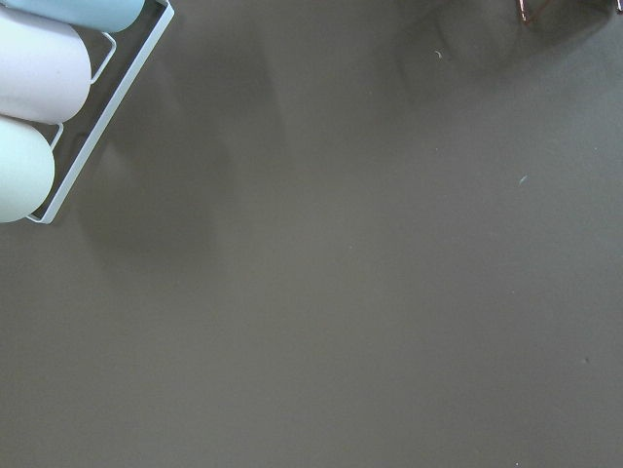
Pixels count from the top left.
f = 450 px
**Can you tell how far pixel (80, 276) is from the camera, in m? Leave out the unit.**
0.405

**I'd like the distance from the camera to pixel (63, 388). (Unit: m) Leave out the unit.**
0.399

**How far into the scene is pixel (400, 192), counting from the camera, in m? Leave out the unit.**
0.408

**Is pixel (152, 169) at less than 0.2 m from the camera? Return a boolean.**
False

**How far does pixel (458, 381) lie from the point of view of this shot, in m? Leave out the unit.**
0.398

**Please determine how far apart pixel (152, 169) and pixel (63, 388) are. (Unit: m) Leave out the unit.**
0.210

**How far into the scene is pixel (369, 76), counting from the camera, in m? Leave out the unit.**
0.414

**Find the distance between pixel (215, 442) and the camera. (Unit: m) Leave out the unit.**
0.396

